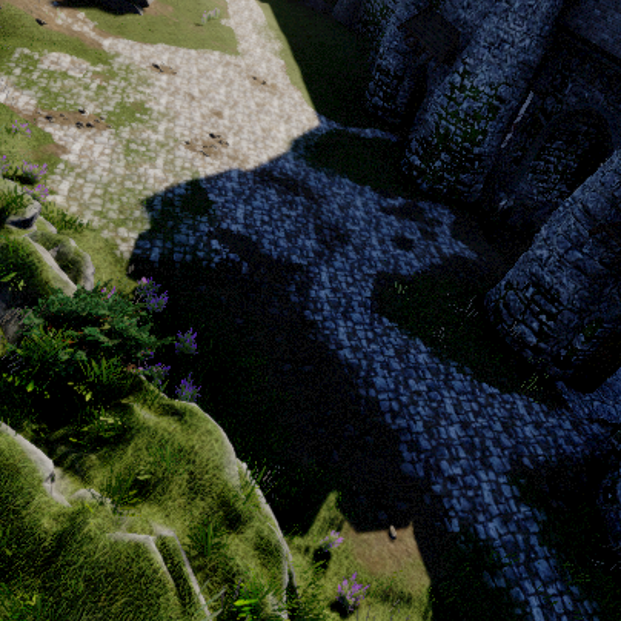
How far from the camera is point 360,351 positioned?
49.1ft

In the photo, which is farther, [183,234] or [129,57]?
[129,57]

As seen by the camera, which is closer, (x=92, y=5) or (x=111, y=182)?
(x=111, y=182)

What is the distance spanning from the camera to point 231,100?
2550 centimetres

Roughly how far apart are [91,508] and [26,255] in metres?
5.64

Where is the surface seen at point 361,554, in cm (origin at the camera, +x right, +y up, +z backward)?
(115, -533, -1042)

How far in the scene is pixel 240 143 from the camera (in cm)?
2235

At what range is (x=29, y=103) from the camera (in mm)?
19770

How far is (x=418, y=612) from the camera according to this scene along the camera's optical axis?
979 centimetres

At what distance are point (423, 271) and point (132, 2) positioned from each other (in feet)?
77.8

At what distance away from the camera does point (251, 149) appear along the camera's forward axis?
22.3m

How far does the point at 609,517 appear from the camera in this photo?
12559 millimetres

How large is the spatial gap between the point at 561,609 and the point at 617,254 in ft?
33.1

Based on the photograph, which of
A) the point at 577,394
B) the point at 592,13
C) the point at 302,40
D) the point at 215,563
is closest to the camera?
the point at 215,563

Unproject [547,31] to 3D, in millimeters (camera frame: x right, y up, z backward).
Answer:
(10414, 12107, -21272)

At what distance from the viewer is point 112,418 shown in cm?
826

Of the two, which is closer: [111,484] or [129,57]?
[111,484]

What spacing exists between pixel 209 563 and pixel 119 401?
3.52 metres

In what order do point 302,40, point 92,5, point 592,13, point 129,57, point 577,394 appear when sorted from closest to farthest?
point 577,394 → point 592,13 → point 129,57 → point 92,5 → point 302,40

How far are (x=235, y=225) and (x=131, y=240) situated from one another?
364 cm

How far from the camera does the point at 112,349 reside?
31.8ft

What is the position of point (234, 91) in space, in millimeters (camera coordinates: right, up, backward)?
(-3836, 11302, -26510)

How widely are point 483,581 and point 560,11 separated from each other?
23027 millimetres
